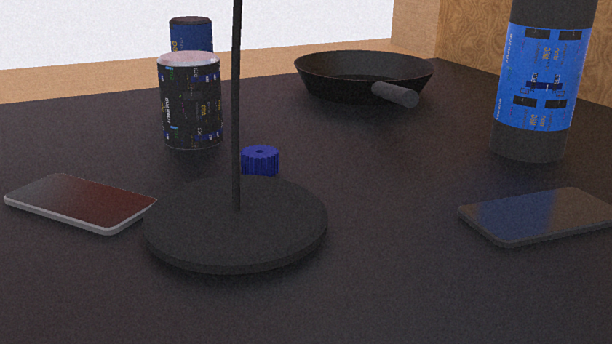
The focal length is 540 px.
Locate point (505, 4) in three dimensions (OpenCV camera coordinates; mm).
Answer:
(371, -312, 1006)

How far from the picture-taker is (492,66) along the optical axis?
106.0cm

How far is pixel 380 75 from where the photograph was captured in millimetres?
1010

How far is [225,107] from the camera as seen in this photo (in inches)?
32.53

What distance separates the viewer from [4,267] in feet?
1.392

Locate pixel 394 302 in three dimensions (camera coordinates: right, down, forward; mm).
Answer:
(64, 95, 393)

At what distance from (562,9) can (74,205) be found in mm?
533

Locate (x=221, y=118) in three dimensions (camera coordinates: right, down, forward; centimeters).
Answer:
(-10.5, -6.7, 67.0)

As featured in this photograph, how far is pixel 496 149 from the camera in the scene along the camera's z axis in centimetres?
66.7

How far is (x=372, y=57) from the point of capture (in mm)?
1019

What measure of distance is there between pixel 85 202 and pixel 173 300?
17.7cm

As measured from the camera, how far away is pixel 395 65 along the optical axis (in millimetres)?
999

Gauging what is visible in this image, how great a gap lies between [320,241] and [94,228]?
0.652 ft

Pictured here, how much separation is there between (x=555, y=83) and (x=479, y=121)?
0.599ft

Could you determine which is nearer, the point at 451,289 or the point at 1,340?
the point at 1,340

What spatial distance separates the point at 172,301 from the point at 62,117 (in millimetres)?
486

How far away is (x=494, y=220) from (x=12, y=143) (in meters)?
0.573

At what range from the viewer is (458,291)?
0.407 m

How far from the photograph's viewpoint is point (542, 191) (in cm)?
55.1
